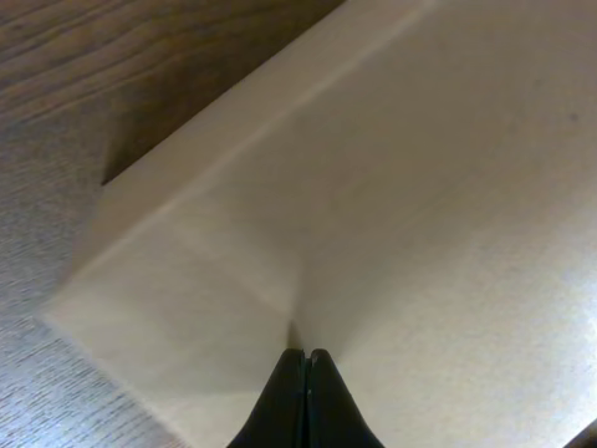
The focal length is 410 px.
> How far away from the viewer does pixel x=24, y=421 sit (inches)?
7.8
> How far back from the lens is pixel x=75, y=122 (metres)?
0.162
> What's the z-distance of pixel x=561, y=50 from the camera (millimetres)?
92
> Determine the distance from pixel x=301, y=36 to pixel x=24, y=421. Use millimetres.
223
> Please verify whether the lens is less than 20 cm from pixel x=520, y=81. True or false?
true
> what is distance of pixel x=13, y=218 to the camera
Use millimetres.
167
